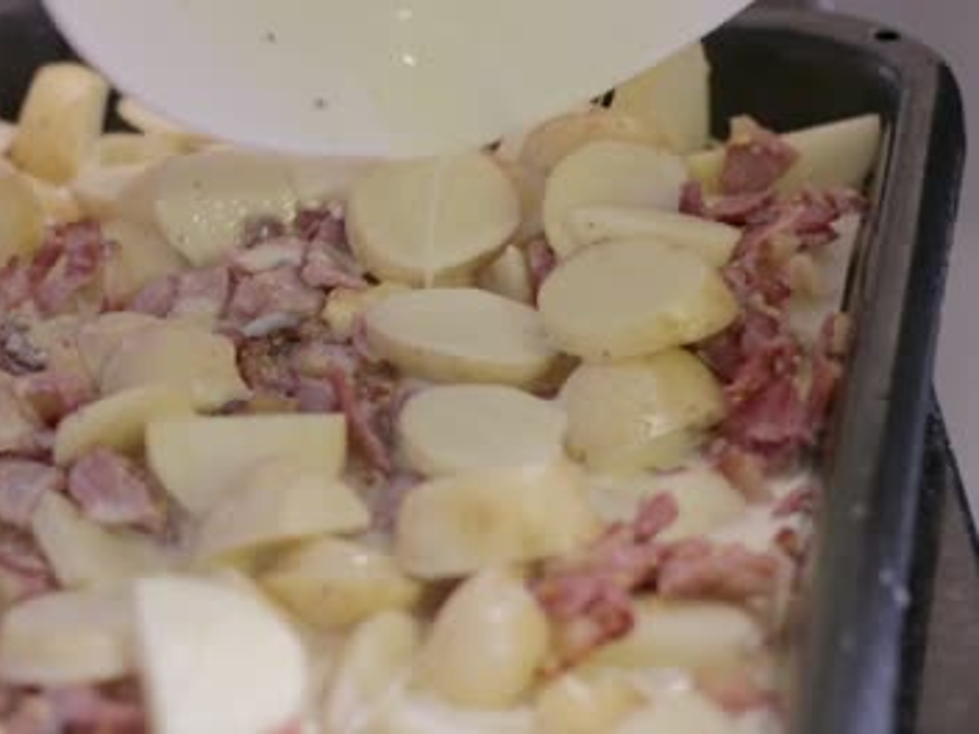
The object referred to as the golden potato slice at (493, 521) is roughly 46 mm long.
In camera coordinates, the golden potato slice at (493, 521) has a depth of 707 mm.
